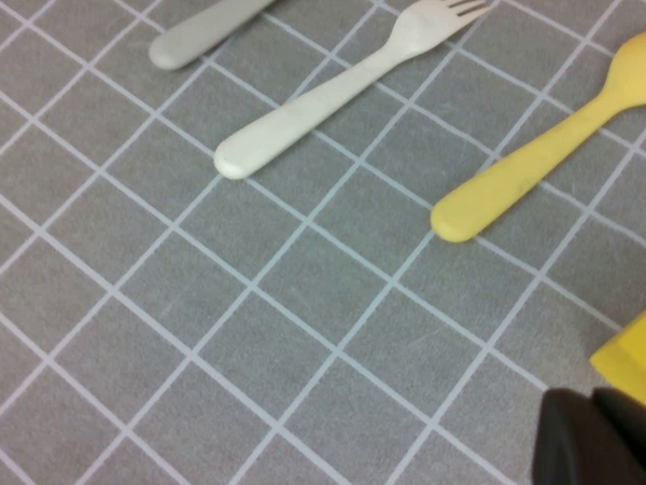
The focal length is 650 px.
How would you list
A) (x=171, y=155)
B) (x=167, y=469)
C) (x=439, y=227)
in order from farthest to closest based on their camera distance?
(x=171, y=155) → (x=439, y=227) → (x=167, y=469)

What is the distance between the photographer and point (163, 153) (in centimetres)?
31.5

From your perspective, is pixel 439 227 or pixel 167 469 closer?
pixel 167 469

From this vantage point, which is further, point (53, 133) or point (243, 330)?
point (53, 133)

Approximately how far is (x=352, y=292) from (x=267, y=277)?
0.04 metres

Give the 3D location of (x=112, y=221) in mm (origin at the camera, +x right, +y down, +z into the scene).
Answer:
(-97, -10, 303)

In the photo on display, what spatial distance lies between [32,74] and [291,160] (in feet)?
0.47

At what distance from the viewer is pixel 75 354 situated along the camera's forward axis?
280mm

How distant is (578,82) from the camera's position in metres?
0.31

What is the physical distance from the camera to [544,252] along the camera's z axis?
0.924ft

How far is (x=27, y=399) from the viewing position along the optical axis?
10.80 inches

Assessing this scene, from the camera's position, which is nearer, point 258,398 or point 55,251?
point 258,398

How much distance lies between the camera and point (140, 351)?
0.914 ft

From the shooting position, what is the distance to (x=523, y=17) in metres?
0.33

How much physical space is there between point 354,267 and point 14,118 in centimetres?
18.7

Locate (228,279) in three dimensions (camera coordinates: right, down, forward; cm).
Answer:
(-4.2, 1.6, 28.8)

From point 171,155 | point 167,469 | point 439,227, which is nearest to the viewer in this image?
point 167,469

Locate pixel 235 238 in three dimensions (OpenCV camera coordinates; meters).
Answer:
(-0.040, -0.002, 0.295)

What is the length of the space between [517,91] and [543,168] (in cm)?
4.6

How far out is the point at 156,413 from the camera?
0.27 metres

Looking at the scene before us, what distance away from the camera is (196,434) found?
0.864 feet

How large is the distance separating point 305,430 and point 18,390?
0.402 ft

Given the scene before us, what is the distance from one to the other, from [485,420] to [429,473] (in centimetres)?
3.0
